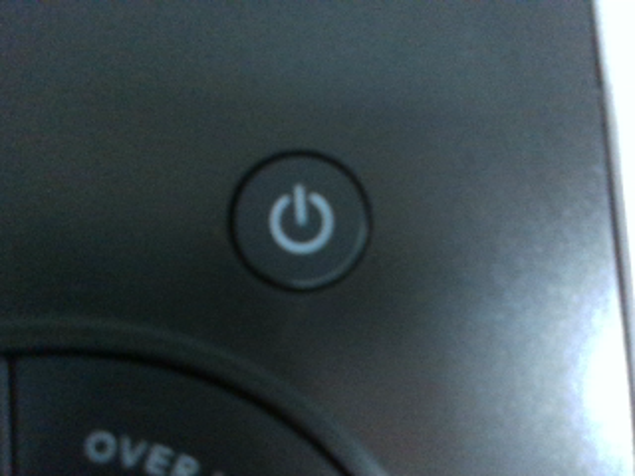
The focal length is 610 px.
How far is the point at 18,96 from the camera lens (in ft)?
0.166

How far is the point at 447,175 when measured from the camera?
5.6 centimetres

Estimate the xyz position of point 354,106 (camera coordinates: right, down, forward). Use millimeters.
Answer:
(2, -12, 55)

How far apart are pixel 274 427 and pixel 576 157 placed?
0.123 feet

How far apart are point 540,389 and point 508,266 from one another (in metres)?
0.011

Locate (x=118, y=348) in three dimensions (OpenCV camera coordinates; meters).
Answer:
(-0.017, 0.009, 0.049)

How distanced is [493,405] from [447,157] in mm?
23

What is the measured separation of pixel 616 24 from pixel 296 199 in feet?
0.127

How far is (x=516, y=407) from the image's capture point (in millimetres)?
55

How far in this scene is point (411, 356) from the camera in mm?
54

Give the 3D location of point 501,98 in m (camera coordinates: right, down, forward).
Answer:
(0.016, -0.013, 0.058)

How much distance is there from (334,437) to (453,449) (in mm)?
11

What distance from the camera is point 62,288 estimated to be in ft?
0.162

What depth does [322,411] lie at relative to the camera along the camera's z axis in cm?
5.2

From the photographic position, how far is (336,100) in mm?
55

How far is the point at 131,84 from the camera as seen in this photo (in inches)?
2.05

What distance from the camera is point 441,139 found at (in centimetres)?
5.6

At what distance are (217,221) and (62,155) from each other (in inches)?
0.54
